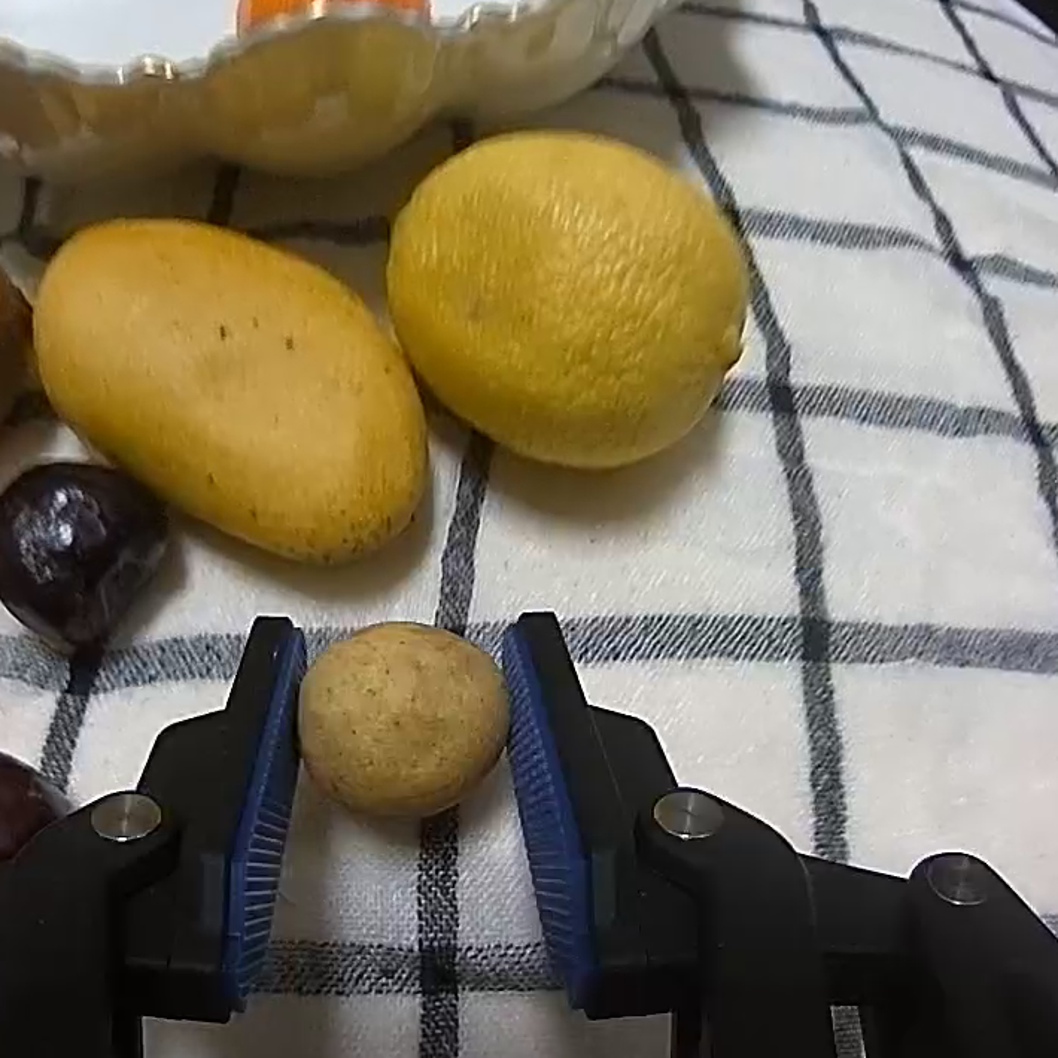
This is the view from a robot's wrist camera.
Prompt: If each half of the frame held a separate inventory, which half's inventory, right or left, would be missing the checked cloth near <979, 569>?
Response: Left.

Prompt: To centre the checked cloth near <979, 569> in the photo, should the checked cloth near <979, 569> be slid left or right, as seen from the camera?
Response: Left.

